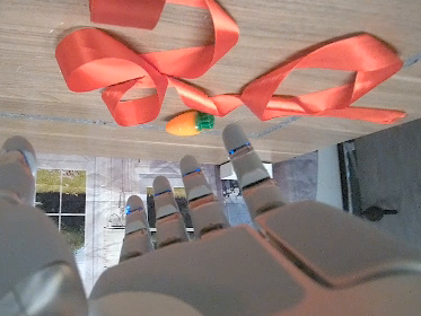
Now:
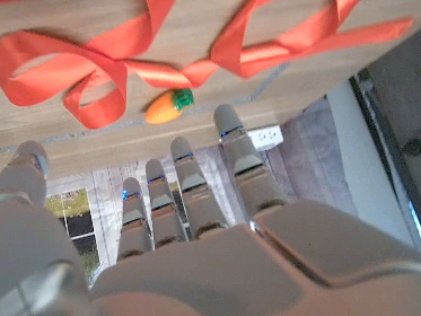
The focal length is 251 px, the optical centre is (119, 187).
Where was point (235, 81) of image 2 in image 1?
[251, 119]
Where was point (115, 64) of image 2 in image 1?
[161, 77]
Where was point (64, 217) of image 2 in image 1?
[60, 192]
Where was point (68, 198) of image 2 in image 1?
[67, 175]
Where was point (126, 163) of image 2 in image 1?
[129, 157]
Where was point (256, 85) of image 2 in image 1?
[267, 126]
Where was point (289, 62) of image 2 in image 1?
[300, 117]
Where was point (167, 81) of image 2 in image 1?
[199, 104]
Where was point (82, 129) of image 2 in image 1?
[107, 120]
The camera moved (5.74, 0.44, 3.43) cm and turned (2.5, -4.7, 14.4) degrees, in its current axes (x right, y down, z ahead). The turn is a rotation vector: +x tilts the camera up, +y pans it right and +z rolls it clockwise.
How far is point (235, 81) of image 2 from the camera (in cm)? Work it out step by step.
Match in image 1: (251, 119)
Lens distortion: small, but non-square pixels can throw off triangulation
Estimated depth: about 44.7 cm
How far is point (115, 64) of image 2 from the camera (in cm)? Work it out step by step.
Match in image 1: (161, 77)
Lens distortion: small, but non-square pixels can throw off triangulation
Estimated depth: about 31.7 cm
